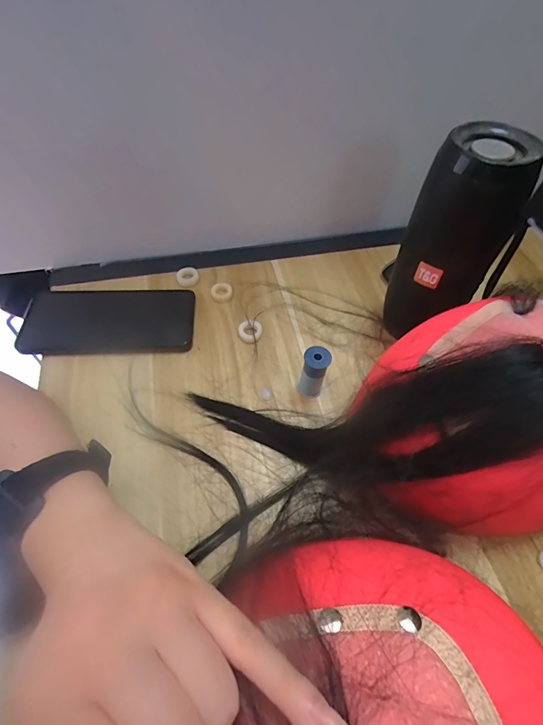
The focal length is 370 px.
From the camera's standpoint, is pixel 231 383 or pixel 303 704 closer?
pixel 303 704

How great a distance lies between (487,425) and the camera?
20.6 cm

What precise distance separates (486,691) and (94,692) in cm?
13.5

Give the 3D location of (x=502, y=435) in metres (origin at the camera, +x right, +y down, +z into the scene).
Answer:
(0.126, 0.040, 0.203)

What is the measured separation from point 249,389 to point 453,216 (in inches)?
8.27

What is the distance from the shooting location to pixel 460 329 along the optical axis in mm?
238

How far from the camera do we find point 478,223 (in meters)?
0.27

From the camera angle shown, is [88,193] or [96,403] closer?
[88,193]

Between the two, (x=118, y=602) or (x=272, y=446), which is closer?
(x=118, y=602)

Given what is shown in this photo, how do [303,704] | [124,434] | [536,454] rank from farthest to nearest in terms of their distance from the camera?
[124,434] > [536,454] > [303,704]

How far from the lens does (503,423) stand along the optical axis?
0.664 ft

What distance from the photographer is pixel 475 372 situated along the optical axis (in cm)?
21.1

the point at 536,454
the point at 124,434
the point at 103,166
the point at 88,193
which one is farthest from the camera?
the point at 124,434

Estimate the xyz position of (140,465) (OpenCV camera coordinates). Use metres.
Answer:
(-0.104, 0.082, 0.292)

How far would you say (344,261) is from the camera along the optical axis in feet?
1.42

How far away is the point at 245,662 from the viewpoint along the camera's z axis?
136mm

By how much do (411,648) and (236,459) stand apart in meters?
0.18

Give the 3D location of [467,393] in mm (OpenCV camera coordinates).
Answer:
(111, 17, 212)

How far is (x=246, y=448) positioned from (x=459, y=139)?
10.65 inches

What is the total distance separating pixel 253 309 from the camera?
376 millimetres

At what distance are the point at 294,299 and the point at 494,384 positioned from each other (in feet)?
0.75

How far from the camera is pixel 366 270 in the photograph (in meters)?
0.43

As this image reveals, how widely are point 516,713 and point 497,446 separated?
11.2 centimetres
